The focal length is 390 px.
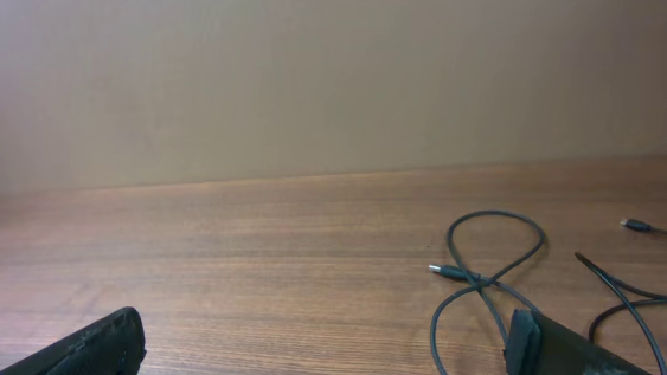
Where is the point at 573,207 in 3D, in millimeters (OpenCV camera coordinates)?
(286, 24, 455)

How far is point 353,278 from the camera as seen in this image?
0.40m

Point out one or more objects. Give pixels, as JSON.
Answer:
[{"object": "figure-eight cord", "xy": [481, 279]}]

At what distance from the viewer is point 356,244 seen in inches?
17.90

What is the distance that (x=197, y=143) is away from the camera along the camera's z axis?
67.5cm

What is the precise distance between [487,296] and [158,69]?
584 mm

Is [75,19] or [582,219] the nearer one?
[582,219]

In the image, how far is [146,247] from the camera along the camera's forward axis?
51.9 cm

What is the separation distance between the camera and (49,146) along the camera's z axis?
734mm

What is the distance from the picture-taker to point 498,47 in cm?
52.4

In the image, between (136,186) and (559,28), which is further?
(136,186)

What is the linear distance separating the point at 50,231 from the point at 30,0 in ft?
1.21

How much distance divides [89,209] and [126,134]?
0.15 m

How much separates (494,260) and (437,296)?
78mm

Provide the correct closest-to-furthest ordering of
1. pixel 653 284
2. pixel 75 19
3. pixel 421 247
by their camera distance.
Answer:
1. pixel 653 284
2. pixel 421 247
3. pixel 75 19

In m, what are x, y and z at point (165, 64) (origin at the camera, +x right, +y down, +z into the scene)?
(-0.271, -0.199, 0.616)

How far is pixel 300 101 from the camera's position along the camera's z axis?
60.6 cm

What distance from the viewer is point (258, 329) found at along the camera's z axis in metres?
0.35
